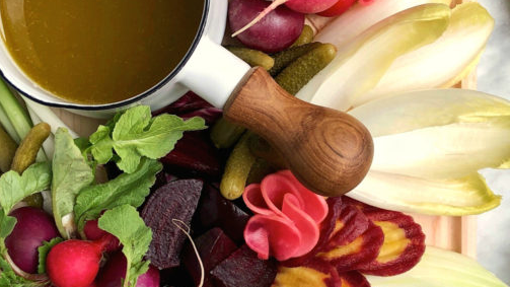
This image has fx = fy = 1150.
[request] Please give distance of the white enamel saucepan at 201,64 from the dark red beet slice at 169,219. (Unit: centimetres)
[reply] 9.5 cm
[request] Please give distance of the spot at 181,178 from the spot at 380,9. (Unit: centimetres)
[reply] 13.4 cm
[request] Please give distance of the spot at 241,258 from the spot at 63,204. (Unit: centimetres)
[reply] 9.2 cm
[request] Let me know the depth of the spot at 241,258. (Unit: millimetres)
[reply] 573 mm
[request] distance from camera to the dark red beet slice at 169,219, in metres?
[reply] 0.577 m
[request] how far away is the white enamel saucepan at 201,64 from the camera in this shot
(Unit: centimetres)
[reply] 52.2 cm
